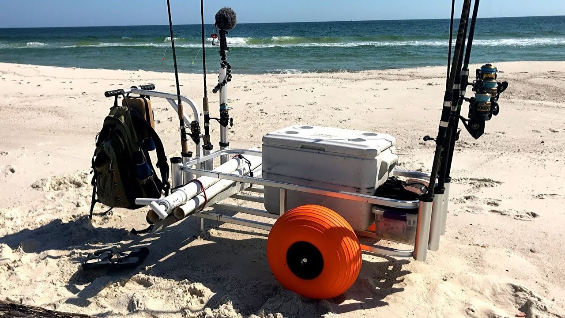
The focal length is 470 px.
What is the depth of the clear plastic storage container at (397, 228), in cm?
332.8
